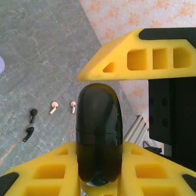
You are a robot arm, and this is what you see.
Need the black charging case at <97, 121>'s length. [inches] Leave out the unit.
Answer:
1.7
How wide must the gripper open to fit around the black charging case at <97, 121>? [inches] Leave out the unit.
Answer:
0.7
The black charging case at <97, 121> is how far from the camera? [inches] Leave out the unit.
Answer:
2.8
